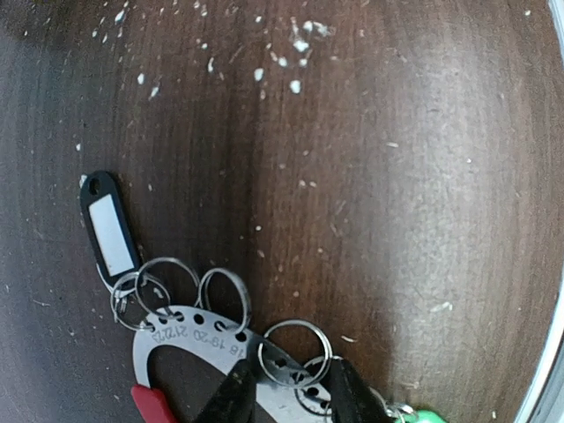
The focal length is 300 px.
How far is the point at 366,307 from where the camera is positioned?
0.299 ft

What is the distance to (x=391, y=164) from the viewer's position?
8.6 centimetres

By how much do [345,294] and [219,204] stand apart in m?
0.050

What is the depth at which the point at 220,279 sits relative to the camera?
9.8 centimetres

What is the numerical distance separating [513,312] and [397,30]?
106 mm

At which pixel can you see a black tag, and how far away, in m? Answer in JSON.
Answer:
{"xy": [109, 231], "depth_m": 0.100}

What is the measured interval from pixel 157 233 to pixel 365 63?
0.302 ft

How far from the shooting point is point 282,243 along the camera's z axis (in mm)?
93

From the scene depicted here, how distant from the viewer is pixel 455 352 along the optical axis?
88mm

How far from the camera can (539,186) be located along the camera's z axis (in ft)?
0.254

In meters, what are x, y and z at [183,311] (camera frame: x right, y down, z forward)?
(-0.039, 0.033, 0.099)

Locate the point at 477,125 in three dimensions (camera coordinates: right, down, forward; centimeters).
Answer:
(6.0, -3.1, 8.0)

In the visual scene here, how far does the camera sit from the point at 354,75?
3.32 inches

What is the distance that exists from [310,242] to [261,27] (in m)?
0.075

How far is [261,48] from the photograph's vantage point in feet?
0.288

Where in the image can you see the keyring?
[190, 339]
